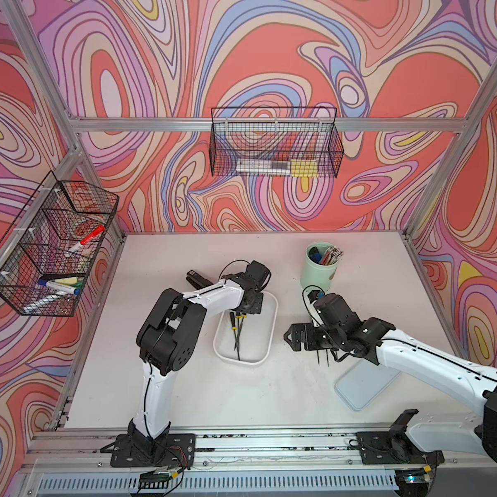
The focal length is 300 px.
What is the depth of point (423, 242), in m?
1.19
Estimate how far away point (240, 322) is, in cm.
97.1
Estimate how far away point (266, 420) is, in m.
0.81
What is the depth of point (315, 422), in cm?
81.2
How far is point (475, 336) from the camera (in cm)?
91.0
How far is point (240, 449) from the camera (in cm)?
76.4
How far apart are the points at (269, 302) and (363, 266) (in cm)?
40.2
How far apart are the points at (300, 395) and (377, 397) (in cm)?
20.7
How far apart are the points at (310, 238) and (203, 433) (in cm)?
78.7
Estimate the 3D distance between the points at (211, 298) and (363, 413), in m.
0.54
